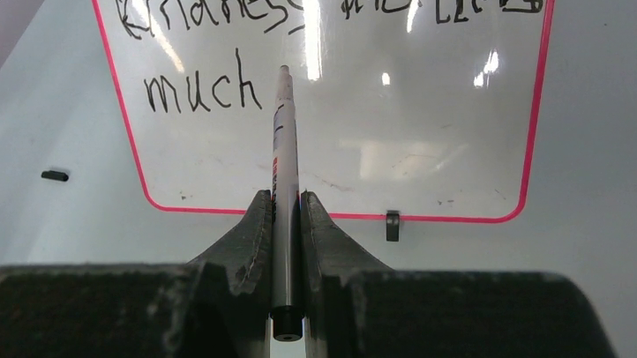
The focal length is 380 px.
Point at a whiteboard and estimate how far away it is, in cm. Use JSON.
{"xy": [405, 27], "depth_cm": 32.7}
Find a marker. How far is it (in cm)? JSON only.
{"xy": [286, 313], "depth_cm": 9.6}
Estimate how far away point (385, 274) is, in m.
0.03
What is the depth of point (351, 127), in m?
0.38
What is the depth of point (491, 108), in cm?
33.9
